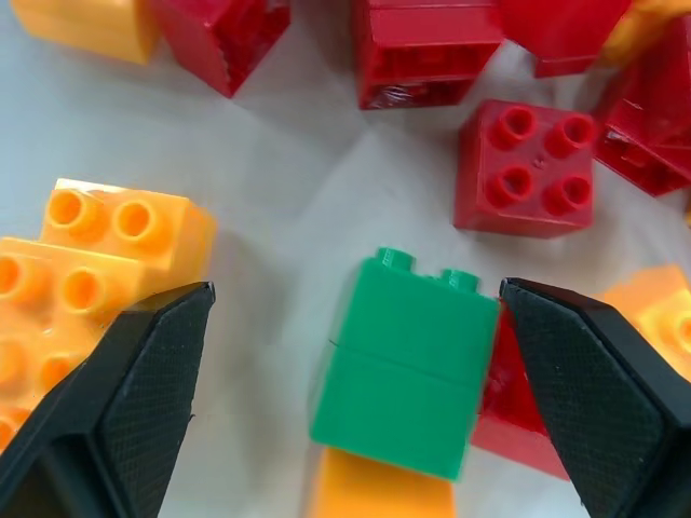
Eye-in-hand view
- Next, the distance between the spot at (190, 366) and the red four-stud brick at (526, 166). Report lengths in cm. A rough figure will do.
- 9cm
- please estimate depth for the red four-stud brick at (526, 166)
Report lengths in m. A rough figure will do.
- 0.10m
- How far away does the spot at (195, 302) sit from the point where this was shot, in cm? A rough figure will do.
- 9cm
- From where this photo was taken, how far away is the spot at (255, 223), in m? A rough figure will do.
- 0.11m
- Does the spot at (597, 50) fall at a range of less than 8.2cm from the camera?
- nope
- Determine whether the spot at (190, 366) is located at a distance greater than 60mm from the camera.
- yep
